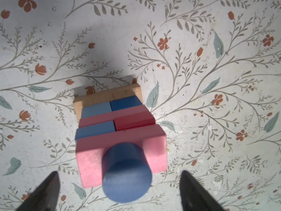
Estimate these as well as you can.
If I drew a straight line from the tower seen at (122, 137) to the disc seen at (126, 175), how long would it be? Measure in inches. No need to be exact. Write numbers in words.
one inch
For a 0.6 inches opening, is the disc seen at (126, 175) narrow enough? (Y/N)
N
